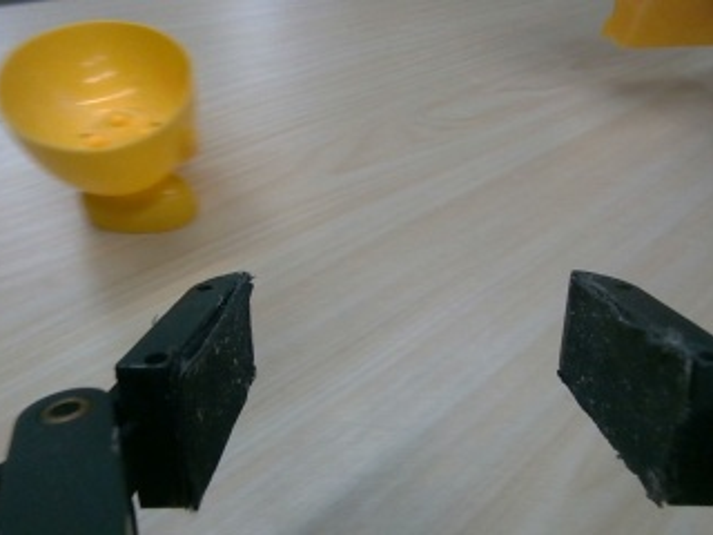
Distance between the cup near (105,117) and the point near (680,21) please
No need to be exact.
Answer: around 353 mm
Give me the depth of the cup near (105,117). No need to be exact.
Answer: around 231 mm
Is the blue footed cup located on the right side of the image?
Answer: No, the footed cup is yellow and is located on the left side of the image.
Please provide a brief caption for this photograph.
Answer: Gripper above a tabletop
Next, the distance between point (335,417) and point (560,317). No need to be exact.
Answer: around 105 mm
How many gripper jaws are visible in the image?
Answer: Two gripper jaws are visible.
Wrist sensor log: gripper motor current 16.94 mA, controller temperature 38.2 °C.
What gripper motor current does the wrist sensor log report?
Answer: The reported gripper motor current is 16.94 mA.
